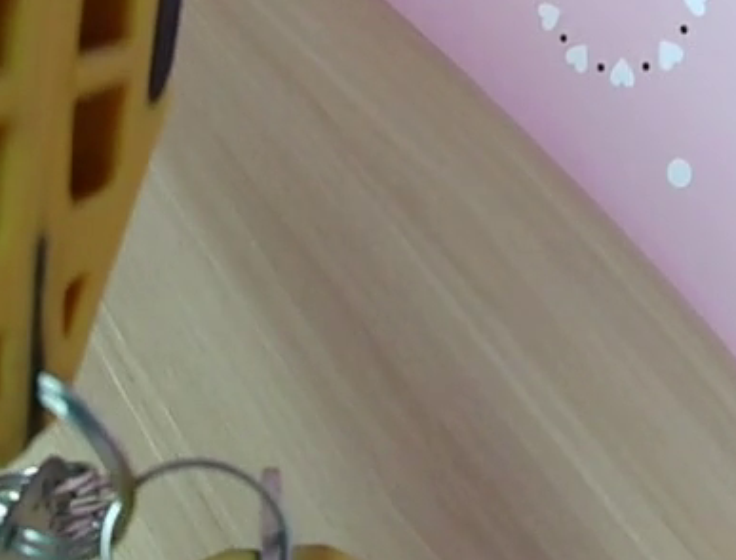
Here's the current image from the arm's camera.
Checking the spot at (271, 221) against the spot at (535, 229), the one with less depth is the spot at (271, 221).
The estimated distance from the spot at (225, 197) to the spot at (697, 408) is 35.5 centimeters.
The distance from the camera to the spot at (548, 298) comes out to 54.5 centimeters.
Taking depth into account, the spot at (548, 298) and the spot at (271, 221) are 19.7 centimeters apart.
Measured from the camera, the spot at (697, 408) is 52.2 centimeters away.
